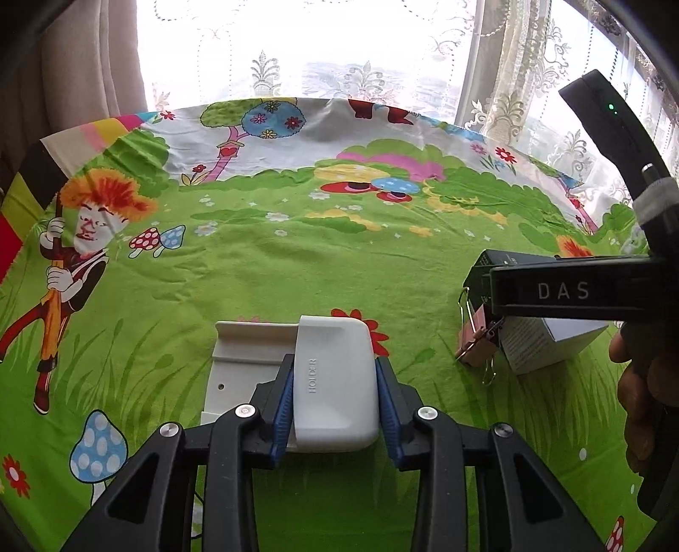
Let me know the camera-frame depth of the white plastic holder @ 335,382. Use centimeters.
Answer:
Approx. 10.0 centimeters
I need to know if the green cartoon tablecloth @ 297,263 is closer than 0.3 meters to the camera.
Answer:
Yes
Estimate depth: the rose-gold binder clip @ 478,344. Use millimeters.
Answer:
Approx. 125 millimeters
